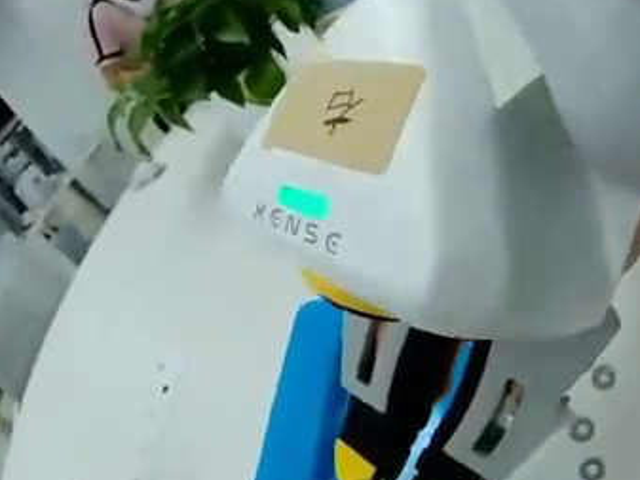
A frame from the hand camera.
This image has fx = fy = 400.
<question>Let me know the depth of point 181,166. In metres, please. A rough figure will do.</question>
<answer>0.86 m</answer>
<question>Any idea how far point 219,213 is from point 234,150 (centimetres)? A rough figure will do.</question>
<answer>18 cm</answer>
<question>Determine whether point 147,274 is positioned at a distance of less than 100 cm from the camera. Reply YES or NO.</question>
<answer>YES</answer>
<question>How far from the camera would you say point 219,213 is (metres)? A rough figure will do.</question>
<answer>0.59 m</answer>
